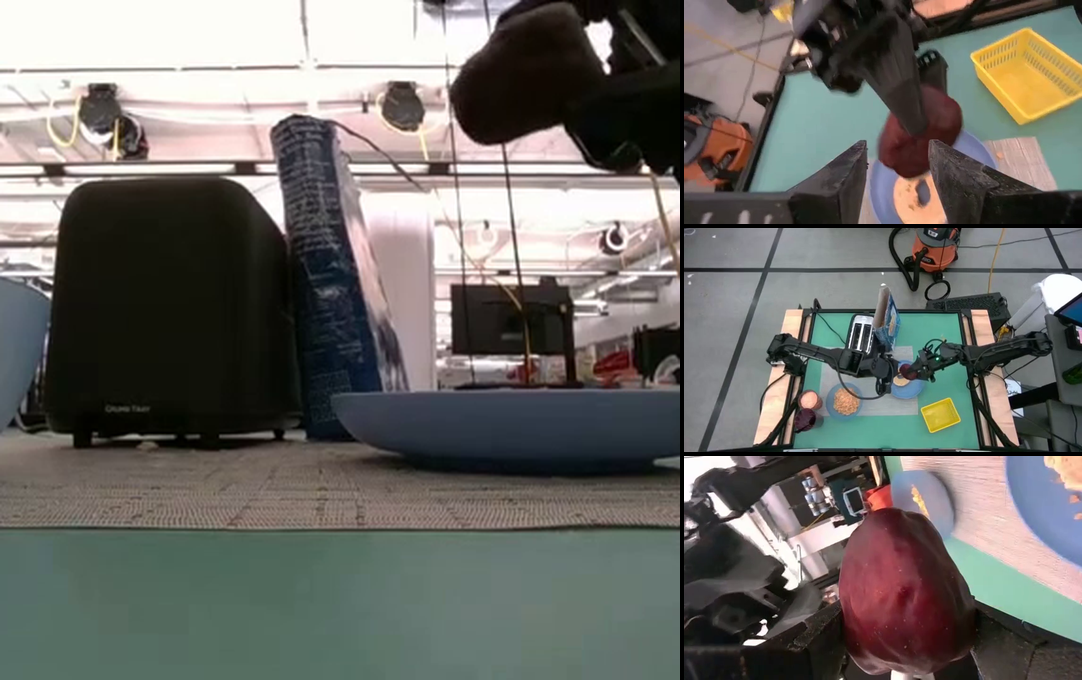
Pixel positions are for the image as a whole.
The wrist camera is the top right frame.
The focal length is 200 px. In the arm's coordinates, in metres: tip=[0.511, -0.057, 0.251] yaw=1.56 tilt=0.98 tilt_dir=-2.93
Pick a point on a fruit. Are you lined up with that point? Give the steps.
Fruit: at (941, 119)
Where the gripper would land if lowered straight down: (919, 175)
Error right in the picture ~ 0.022 m
Error up in the picture ~ 0.031 m
Picture right, in the arm's axes = (cos(yaw), sin(yaw)) = (cos(1.56), sin(1.56)) = (0.011, 1.000)
Picture up, in the arm's axes = (-sin(yaw), cos(yaw)) = (-1.000, 0.011)
Move = error right * picture right + error up * picture up = 0.022 * (0.011, 1.000) + 0.031 * (-1.000, 0.011) = (-0.031, 0.022) m
Target = tip + move = (0.511, -0.057) + (-0.031, 0.022) = (0.480, -0.035) m
Distance to move = sqrt((-0.031)**2 + 0.022**2) = 0.038 m
Lined up (within 0.02 m)? 0.038 >= 0.02, so no
